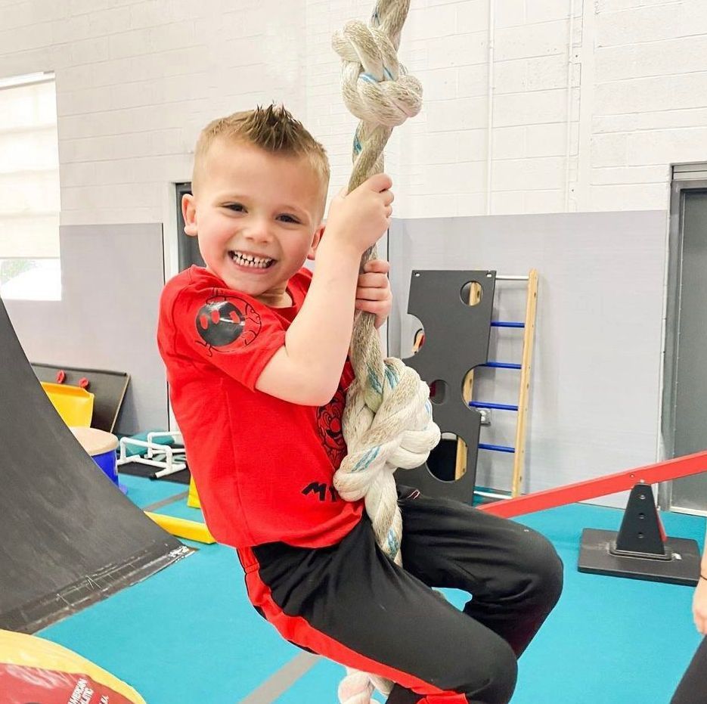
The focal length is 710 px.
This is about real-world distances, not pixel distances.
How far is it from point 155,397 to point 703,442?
3.69 meters

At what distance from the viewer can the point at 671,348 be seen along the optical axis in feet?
12.4

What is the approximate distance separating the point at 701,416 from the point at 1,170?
18.5ft

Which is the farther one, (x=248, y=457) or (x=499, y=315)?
(x=499, y=315)

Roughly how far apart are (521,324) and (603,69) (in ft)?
4.53

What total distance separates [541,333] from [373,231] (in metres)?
3.07

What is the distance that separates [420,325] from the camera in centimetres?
439

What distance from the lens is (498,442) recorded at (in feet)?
13.6

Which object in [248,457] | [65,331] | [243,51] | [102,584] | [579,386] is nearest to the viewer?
[248,457]

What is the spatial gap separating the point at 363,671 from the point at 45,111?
5.66 m

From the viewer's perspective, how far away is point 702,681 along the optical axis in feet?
4.30

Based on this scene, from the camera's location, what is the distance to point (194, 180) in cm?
116

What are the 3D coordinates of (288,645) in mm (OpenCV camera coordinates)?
(-231, 1043, 2537)

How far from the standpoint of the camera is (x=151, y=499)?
161 inches

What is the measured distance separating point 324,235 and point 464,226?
126 inches

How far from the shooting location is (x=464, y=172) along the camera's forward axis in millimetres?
4145

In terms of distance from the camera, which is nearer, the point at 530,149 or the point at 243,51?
the point at 530,149

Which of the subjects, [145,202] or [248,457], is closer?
[248,457]

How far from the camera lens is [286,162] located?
1089 millimetres

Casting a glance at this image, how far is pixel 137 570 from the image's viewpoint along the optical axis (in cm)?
310

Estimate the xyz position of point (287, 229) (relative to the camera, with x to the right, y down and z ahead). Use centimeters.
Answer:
(-10, -19, 112)

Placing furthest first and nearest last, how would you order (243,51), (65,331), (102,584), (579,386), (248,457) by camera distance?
(65,331)
(243,51)
(579,386)
(102,584)
(248,457)

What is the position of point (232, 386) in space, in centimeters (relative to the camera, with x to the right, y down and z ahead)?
(-19, 5, 112)
